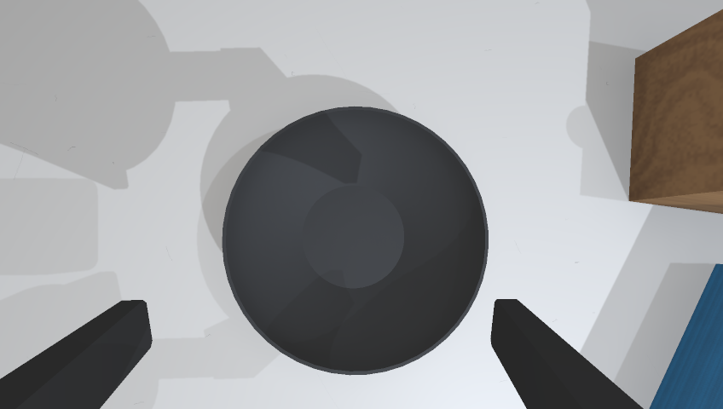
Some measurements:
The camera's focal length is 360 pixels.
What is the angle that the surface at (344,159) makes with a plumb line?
50°
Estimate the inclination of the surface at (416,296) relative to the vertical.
47°
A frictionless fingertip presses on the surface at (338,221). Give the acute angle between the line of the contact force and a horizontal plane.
90°
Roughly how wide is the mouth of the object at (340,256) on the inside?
11.7 cm
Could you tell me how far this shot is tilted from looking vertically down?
8°
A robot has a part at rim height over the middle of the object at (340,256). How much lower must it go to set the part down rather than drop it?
3.5 cm
